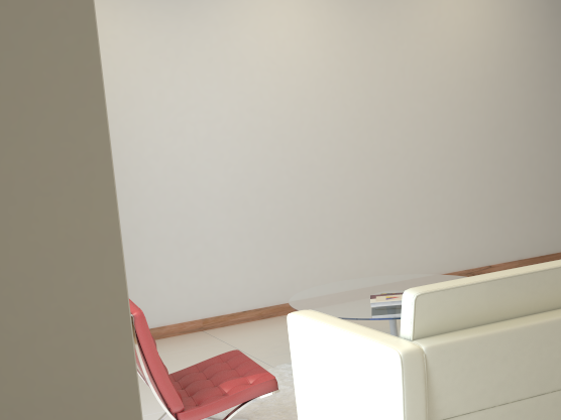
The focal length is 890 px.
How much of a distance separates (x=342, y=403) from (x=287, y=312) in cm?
406

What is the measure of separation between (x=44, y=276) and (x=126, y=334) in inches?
5.3

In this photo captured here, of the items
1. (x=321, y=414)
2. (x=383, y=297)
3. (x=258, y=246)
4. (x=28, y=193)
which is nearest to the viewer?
(x=28, y=193)

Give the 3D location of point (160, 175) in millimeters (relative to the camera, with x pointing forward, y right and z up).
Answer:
(7188, -968, 278)

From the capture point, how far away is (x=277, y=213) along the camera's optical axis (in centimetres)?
761

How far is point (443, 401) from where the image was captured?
3254 millimetres

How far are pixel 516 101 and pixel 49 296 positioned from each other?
7.91 m

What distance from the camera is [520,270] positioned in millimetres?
3417

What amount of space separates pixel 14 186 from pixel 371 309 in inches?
179

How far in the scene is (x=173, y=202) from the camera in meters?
7.24

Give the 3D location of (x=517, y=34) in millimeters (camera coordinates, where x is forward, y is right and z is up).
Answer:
(8534, 2252, 1675)

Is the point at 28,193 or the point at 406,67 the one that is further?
the point at 406,67

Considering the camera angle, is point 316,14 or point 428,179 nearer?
point 316,14

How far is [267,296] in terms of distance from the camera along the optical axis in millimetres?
7597

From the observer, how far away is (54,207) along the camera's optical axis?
1.14m

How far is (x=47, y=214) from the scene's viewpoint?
114cm

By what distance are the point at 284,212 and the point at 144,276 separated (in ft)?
4.32

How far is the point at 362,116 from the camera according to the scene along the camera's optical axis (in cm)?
790

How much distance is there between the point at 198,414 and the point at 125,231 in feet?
10.5

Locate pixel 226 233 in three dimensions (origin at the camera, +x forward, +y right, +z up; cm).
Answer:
(743, -45, -19)

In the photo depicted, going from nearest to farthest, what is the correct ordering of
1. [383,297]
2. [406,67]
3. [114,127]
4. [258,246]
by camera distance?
[383,297]
[114,127]
[258,246]
[406,67]

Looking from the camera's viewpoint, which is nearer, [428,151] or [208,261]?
[208,261]

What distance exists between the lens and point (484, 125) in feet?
27.6
